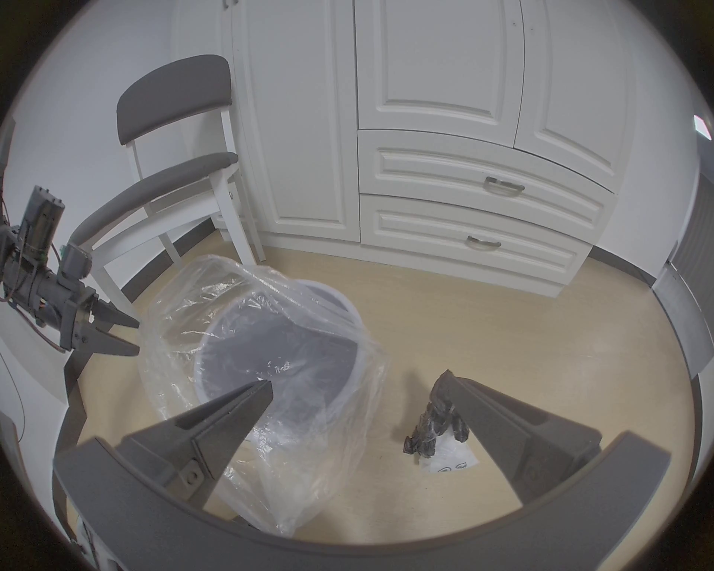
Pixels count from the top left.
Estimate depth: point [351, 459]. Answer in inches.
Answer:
I'd say 11.3 inches.
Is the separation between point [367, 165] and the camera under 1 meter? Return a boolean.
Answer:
true
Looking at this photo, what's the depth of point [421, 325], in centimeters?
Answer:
Estimated at 51.3 centimeters.
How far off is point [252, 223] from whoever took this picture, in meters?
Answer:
Looks like 0.649 meters.
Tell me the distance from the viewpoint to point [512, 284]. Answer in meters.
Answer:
Somewhere near 0.583 meters.
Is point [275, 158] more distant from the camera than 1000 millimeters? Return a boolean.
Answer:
false
